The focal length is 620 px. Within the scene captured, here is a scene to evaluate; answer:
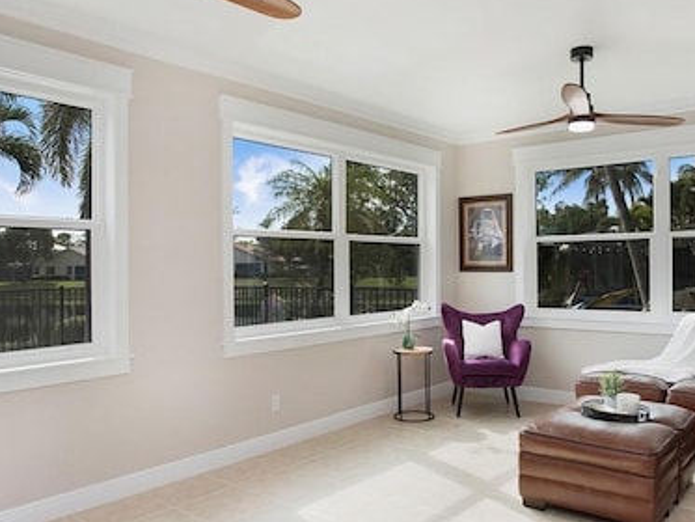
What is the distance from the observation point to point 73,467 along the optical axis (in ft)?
11.2

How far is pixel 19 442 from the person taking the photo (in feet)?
10.6

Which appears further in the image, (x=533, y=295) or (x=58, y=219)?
(x=533, y=295)

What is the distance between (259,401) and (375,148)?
7.99 ft

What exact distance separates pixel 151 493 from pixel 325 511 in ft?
3.52

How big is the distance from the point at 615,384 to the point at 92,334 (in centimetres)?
301

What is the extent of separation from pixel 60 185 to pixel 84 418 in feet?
4.28

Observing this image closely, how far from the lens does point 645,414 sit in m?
3.46

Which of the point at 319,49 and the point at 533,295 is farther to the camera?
the point at 533,295

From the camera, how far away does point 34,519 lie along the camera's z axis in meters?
3.25

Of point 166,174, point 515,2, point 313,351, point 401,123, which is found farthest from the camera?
point 401,123

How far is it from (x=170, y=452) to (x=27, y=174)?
5.98 ft

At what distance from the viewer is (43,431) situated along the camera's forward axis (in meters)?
3.32

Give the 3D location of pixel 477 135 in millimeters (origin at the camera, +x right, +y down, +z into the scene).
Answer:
(1343, -1288, 6313)

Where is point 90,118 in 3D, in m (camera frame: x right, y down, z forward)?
(-1.48, -0.82, 3.66)

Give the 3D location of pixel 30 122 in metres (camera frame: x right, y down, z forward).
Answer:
(-1.71, -0.75, 3.44)

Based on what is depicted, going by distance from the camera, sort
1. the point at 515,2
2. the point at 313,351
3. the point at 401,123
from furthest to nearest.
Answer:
the point at 401,123, the point at 313,351, the point at 515,2

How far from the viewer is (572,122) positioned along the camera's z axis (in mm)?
3992

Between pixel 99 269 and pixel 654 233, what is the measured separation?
450 centimetres

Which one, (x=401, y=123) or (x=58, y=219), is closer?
(x=58, y=219)

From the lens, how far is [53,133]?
353cm

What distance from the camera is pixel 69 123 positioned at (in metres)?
3.60

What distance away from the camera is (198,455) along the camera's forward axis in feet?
13.2
